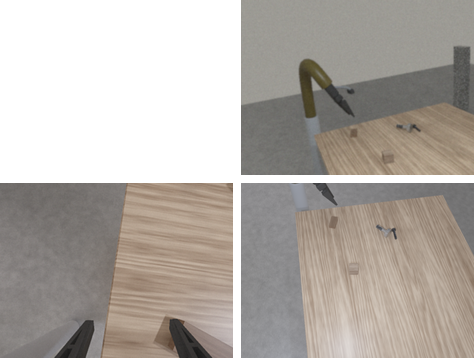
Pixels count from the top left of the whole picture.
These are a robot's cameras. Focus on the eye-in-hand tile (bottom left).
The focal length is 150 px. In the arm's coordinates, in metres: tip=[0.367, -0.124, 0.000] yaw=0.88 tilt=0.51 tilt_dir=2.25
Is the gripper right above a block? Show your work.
Block: pixel (207, 342)
Going straight down, the gripper lands at: (125, 314)
Error right in the picture: about 0.090 m
Error up in the picture: about -0.031 m
Picture right, in the arm's axes = (cos(yaw), sin(yaw)) = (cos(0.88), sin(0.88)) = (0.637, 0.771)
Picture up, in the arm's axes = (-sin(yaw), cos(yaw)) = (-0.771, 0.637)
Move = error right * picture right + error up * picture up = 0.090 * (0.637, 0.771) + (-0.031) * (-0.771, 0.637) = (0.081, 0.050) m
Goal = tip + move = (0.367, -0.124) + (0.081, 0.050) = (0.448, -0.074) m
Length of the move = sqrt(0.081^2 + 0.050^2) = 0.095 m
Lined up (within 0.02 m)? 0.095 >= 0.02, so no
